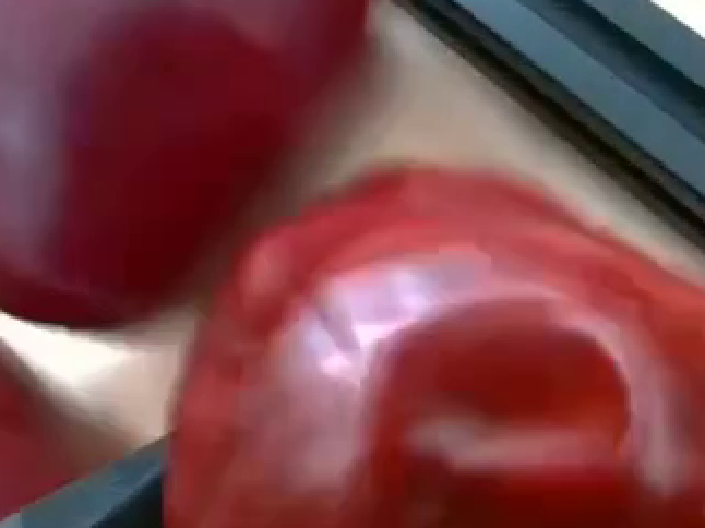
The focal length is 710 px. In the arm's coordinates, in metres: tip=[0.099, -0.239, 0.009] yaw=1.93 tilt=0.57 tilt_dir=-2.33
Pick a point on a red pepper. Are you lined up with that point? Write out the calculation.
Red pepper: at (492, 485)
Going straight down, the gripper lands at: (486, 451)
Offset right in the picture ≈ 0.009 m
Offset up in the picture ≈ -0.002 m
Picture right, in the arm's axes = (cos(yaw), sin(yaw)) = (cos(1.93), sin(1.93)) = (-0.352, 0.936)
Picture up, in the arm's axes = (-sin(yaw), cos(yaw)) = (-0.936, -0.352)
Move = offset right × picture right + offset up × picture up = 0.009 × (-0.352, 0.936) + (-0.002) × (-0.936, -0.352) = (-0.001, 0.009) m
Target = tip + move = (0.099, -0.239) + (-0.001, 0.009) = (0.098, -0.230) m
Distance to move = √((-0.001)² + 0.009²) = 0.009 m
Lined up (within 0.02 m)? 0.009 < 0.02, so yes
